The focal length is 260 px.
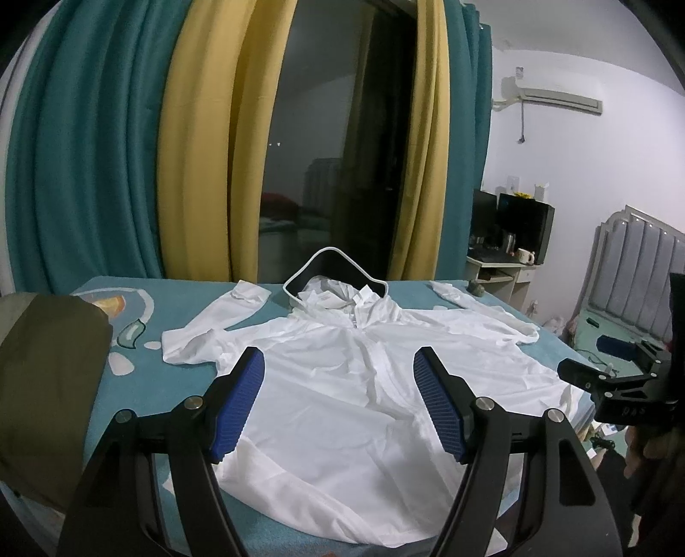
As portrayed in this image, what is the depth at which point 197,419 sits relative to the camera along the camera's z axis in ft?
0.213

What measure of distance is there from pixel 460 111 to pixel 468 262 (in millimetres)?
792

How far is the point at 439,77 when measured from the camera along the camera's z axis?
0.830 meters

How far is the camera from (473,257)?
1267 millimetres

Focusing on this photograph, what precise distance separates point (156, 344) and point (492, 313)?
71.0 cm

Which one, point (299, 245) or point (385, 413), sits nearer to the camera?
point (385, 413)

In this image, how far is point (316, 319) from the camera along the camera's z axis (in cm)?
51.9

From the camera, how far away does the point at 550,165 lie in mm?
1397

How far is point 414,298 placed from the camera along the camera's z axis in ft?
2.156

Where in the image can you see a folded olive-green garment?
(43, 385)

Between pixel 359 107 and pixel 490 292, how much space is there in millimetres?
1428

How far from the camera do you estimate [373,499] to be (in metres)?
0.182

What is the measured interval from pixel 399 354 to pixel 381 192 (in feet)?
3.248

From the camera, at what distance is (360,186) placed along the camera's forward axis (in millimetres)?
1308

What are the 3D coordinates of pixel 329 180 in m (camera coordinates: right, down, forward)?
(-0.059, -0.532, 1.311)

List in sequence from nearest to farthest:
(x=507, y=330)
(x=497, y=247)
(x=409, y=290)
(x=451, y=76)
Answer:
(x=507, y=330), (x=409, y=290), (x=451, y=76), (x=497, y=247)

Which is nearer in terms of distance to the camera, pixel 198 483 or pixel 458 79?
pixel 198 483

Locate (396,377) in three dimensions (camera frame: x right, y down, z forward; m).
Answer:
(0.083, 0.141, 0.367)
